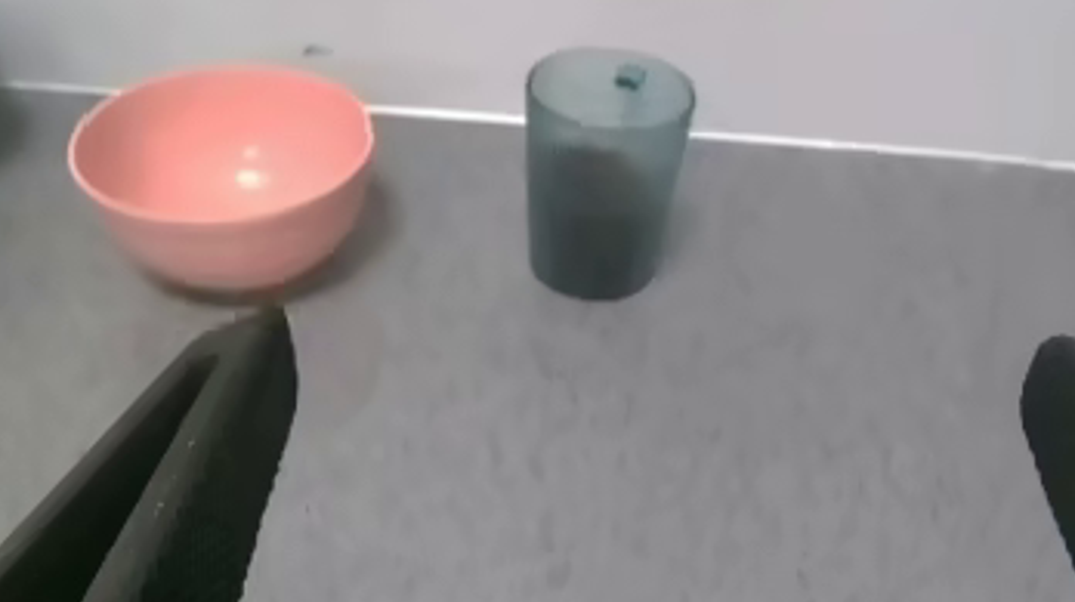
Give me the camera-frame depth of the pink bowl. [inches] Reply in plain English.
The depth is 22.2 in.
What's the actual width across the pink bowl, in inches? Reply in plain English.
roughly 5.6 in
